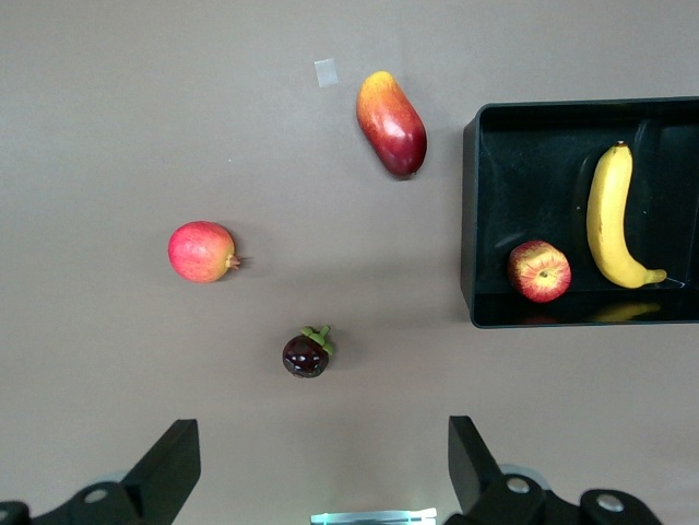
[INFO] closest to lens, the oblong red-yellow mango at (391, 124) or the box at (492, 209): the oblong red-yellow mango
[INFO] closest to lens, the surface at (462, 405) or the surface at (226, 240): the surface at (226, 240)
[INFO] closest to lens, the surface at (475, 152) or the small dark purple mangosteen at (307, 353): the surface at (475, 152)
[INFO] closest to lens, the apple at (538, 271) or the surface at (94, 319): the apple at (538, 271)
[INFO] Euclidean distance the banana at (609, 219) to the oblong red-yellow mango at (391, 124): 0.289 m
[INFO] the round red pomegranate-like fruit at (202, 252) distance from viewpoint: 0.502 m
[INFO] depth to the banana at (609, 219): 0.508 m
